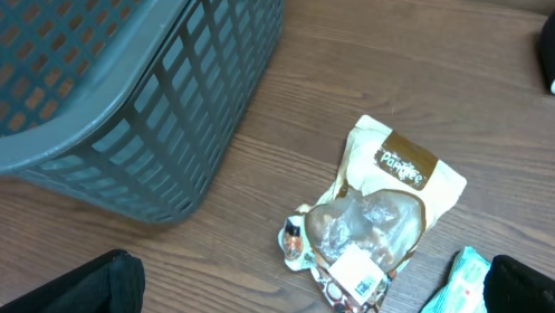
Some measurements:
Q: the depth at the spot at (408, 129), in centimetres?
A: 48.0 cm.
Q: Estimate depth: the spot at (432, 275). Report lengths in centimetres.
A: 39.6 cm.
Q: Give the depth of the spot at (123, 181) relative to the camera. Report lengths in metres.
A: 0.280 m.
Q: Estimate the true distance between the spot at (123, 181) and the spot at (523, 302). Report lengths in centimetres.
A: 26.4 cm.
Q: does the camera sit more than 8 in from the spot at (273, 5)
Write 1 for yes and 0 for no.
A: 1
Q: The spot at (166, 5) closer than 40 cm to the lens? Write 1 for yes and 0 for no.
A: 1
